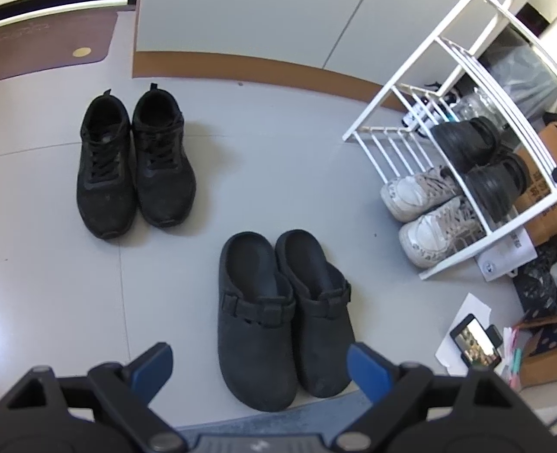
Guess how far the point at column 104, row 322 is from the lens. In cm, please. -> 42.3
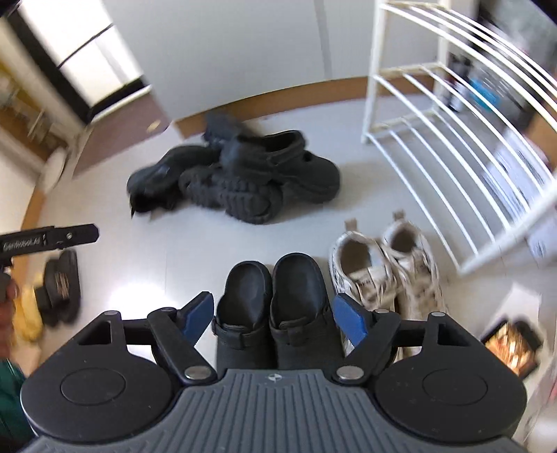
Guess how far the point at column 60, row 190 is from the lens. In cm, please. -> 91.7
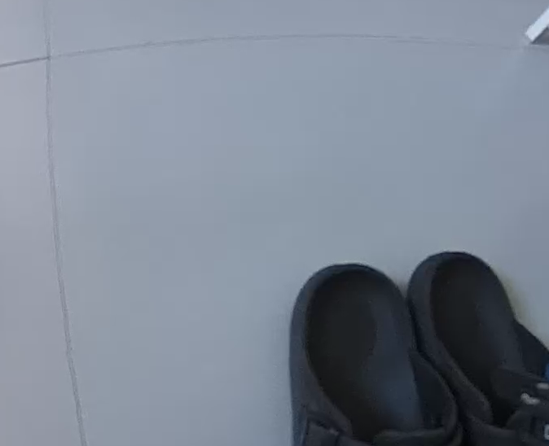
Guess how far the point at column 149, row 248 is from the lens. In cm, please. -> 47.4
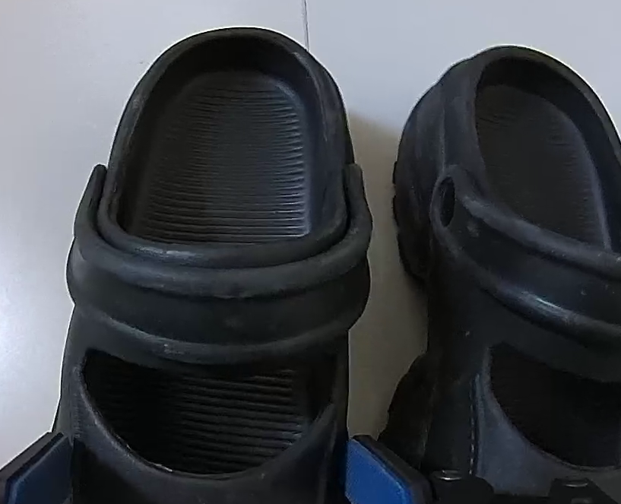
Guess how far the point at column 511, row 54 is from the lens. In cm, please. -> 21.3
